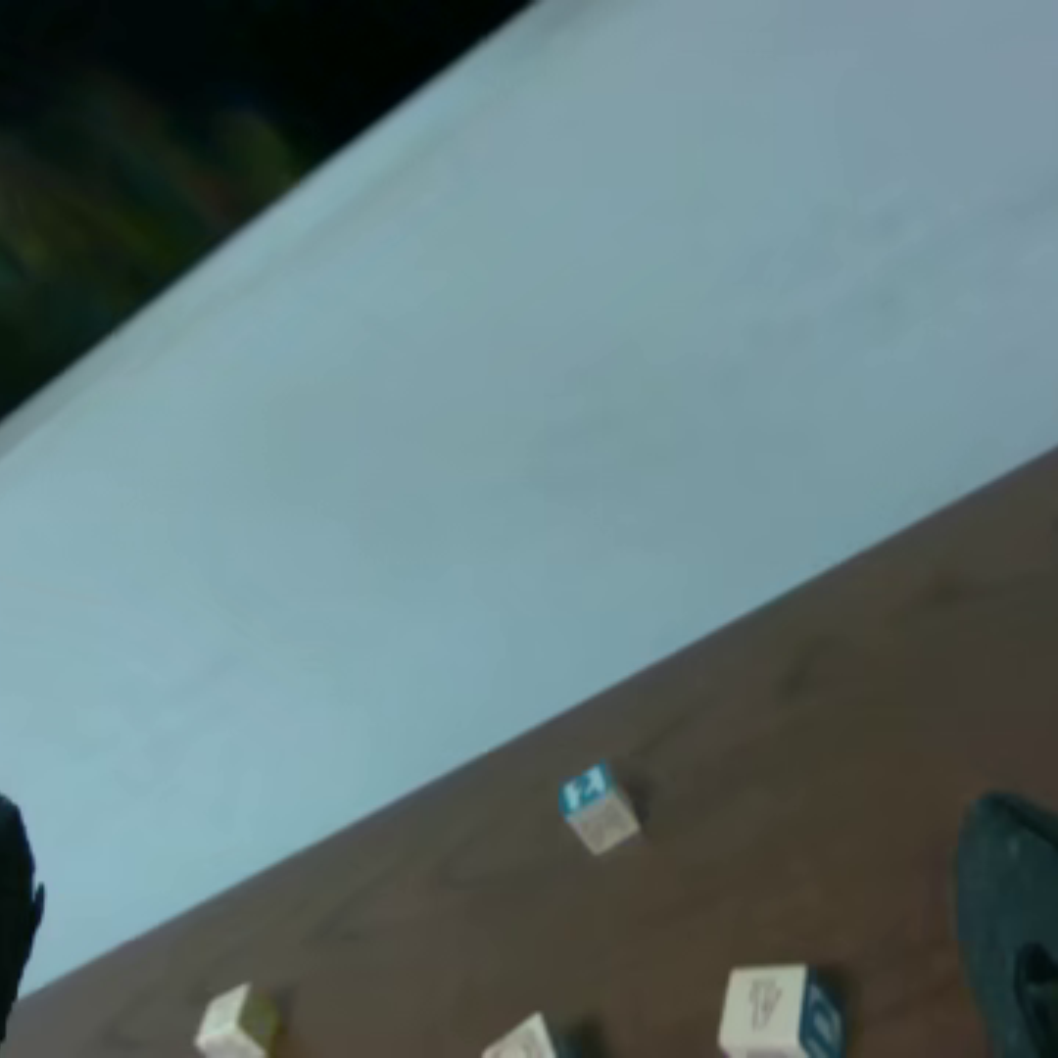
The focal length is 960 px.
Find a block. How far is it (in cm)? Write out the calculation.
Location: (777, 1009)
Endpoints: (724, 1010), (839, 1010)
Apparent size = 839 - 724 = 115 px
Actual size ≈ 4.1 cm
Distance = focal length * actual size / apparent size = 960 * 4.1 / 115 = 34.2 cm
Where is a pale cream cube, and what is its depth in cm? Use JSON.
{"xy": [230, 1012], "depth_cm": 53.9}
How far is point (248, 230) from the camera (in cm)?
58.9
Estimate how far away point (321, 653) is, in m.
0.68
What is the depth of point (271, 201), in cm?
64.4
